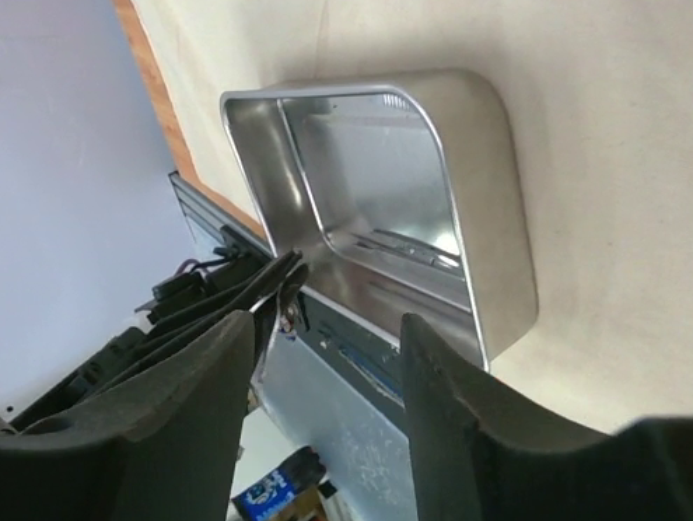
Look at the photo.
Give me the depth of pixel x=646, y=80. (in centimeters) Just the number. 17.6
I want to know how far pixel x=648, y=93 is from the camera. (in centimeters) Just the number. 17.7
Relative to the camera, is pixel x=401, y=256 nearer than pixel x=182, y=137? Yes.
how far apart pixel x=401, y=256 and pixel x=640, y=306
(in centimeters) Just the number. 17.0
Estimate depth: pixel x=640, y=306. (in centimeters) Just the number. 22.1
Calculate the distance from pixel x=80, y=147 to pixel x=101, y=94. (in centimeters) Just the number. 8.3
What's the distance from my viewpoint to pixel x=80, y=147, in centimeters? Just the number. 78.3
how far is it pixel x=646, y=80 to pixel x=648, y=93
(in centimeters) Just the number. 0.4
